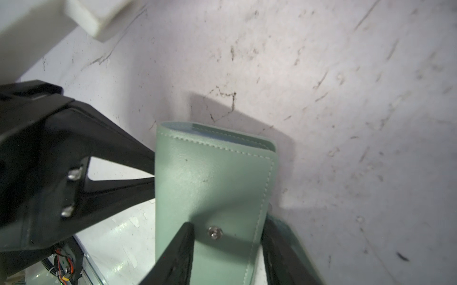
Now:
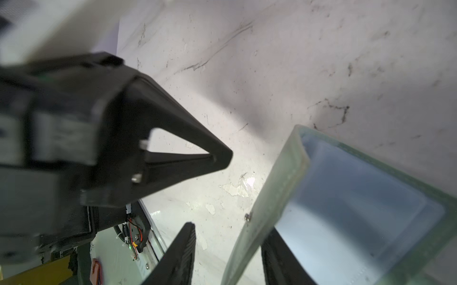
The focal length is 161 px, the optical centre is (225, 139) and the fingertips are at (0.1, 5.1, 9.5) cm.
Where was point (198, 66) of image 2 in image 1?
[103, 60]
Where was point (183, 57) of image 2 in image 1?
[87, 49]
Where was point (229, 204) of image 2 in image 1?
[151, 214]
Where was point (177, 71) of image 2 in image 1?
[83, 67]
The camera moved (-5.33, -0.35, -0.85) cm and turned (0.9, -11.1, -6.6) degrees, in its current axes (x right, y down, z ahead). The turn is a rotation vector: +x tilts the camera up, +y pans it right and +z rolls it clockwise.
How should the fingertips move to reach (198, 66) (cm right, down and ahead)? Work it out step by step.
Same point in image 1: (103, 60)
Lens distortion: small
Corrected for the turn = (103, 60) rotated by (-0.9, 11.1, 6.6) degrees = (155, 61)
Shift in x = 155 - 198 = -43 px
Pixels from centre = 155 - 225 = -70 px
Depth = (focal length * move right - pixels from centre * move ahead) / shift = (161 * (-5.33) - (-70) * (-0.85)) / (-43) = (-858.13 - 59.5) / (-43) = -917.63 / (-43) = 21.3 cm
Right of the camera ~ -3.5 cm
Down from the camera ~ -9.0 cm
Offset = (right, down, depth) - fingertips = (-3.5, -9.0, 21.3) - (0.1, 5.1, 9.5) = (-3.6, -14.1, 11.8) cm
Between the fingers? no
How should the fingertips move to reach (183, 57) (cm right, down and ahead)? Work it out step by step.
Same point in image 1: (87, 49)
Lens distortion: small
Corrected for the turn = (87, 49) rotated by (-0.9, 11.1, 6.6) degrees = (144, 51)
Shift in x = 144 - 183 = -39 px
Pixels from centre = 144 - 225 = -81 px
Depth = (focal length * move right - pixels from centre * move ahead) / shift = (161 * (-5.33) - (-81) * (-0.85)) / (-39) = (-858.13 - 68.85) / (-39) = -926.98 / (-39) = 23.8 cm
Right of the camera ~ -6.3 cm
Down from the camera ~ -11.4 cm
Offset = (right, down, depth) - fingertips = (-6.3, -11.4, 23.8) - (0.1, 5.1, 9.5) = (-6.4, -16.5, 14.3) cm
Between the fingers? no
